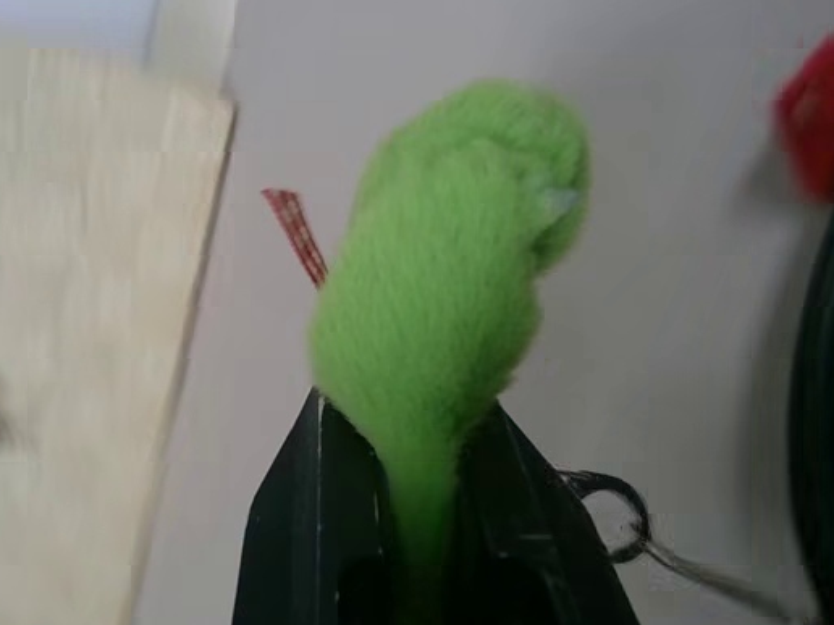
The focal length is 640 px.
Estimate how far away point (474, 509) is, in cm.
6.3
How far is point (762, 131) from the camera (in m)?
0.11
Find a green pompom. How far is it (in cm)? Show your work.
Pixel: (469, 207)
Endpoints: (313, 318), (506, 384)
Span in pixels = sqrt((506 - 313)^2 + (384 - 318)^2) = 204 px
Physical span ≈ 2.2 cm
Distance = focal length * physical span / span in pixels = 640 * 2.2 / 204 = 6.9 cm
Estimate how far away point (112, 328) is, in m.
0.32
